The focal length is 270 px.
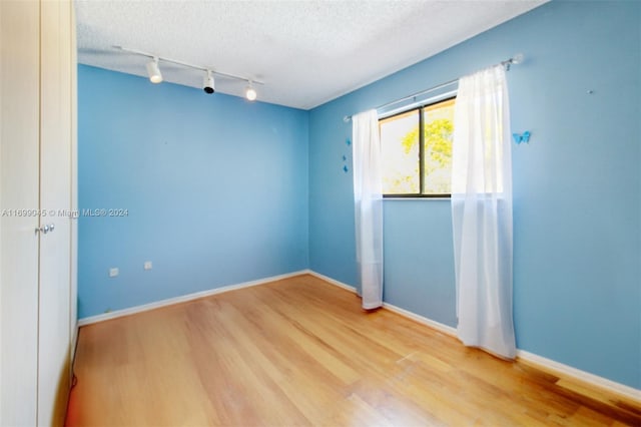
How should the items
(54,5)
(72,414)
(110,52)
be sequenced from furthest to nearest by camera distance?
(110,52)
(72,414)
(54,5)

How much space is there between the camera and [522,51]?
1.98 metres

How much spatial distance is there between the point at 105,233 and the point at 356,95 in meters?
3.15

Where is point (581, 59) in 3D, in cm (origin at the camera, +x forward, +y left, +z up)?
(174, -167, 98)

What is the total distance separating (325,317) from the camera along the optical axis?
2768 mm

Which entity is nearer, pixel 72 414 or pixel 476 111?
pixel 72 414

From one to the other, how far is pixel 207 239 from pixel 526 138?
3.33 meters

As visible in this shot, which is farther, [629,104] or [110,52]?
[110,52]

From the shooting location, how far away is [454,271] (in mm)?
2426

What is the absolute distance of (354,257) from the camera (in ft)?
11.5

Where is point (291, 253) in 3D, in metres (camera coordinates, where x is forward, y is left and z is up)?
(4.13, 0.43, -0.60)

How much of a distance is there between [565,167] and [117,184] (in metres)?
3.85

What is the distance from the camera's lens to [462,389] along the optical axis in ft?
5.66

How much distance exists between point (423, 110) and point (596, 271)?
6.02ft

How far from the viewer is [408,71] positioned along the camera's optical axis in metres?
2.74

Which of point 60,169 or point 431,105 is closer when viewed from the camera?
point 60,169

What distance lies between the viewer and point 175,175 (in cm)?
315

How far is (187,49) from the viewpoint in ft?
7.99

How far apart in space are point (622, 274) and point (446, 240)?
1.08 metres

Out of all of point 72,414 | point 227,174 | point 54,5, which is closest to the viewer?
point 54,5

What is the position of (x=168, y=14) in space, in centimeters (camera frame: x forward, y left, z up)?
(196, 109, 143)

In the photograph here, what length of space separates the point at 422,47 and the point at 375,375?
2691 millimetres

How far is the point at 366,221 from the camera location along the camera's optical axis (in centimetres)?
302
